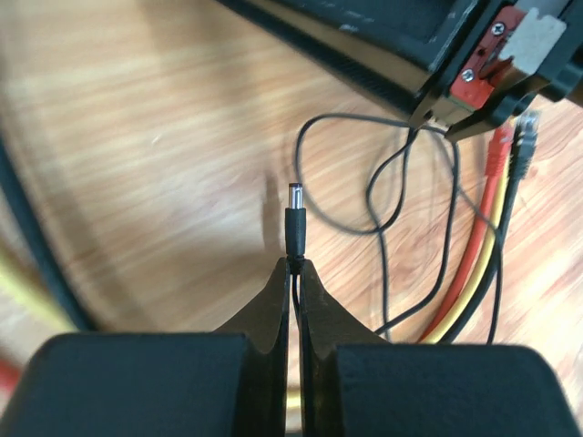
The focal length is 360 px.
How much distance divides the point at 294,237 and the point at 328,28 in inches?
2.94

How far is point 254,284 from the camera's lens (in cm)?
14.6

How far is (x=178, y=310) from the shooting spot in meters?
0.130

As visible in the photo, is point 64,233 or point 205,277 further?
point 205,277

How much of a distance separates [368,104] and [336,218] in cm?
5.5

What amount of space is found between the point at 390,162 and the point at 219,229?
9.3 centimetres

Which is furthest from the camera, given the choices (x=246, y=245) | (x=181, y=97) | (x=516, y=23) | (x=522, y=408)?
(x=246, y=245)

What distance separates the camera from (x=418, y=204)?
0.635 feet

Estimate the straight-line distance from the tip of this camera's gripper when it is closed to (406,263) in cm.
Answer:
7.7

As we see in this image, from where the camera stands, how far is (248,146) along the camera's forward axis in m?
0.136

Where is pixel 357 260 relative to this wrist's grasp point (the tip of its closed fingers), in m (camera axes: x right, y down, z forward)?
(0.031, -0.001, 0.026)

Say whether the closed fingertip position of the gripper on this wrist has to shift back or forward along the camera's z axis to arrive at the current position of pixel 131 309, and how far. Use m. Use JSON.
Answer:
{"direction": "back", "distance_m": 0.028}

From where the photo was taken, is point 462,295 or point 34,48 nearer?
point 34,48

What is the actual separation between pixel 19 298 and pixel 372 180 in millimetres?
142

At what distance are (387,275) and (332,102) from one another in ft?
0.300

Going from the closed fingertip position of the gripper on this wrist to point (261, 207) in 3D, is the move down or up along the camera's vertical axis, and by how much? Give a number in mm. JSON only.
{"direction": "up", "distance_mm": 26}

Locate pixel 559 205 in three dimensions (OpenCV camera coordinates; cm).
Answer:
(21.5, -1.3, 28.8)

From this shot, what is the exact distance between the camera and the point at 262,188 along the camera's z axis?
0.466ft

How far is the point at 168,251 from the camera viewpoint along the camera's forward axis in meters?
0.126

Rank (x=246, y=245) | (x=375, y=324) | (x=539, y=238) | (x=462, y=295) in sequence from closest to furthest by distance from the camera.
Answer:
(x=246, y=245) → (x=375, y=324) → (x=462, y=295) → (x=539, y=238)

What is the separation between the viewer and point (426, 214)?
0.198m

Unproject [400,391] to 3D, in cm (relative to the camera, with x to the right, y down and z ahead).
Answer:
(0.9, 1.5, 3.0)

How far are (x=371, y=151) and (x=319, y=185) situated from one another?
3.4 centimetres

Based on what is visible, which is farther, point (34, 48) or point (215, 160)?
point (215, 160)

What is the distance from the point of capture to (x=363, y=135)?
0.544ft

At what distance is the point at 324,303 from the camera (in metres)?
0.096

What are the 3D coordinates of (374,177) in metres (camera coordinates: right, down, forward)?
(0.037, -0.021, 0.171)
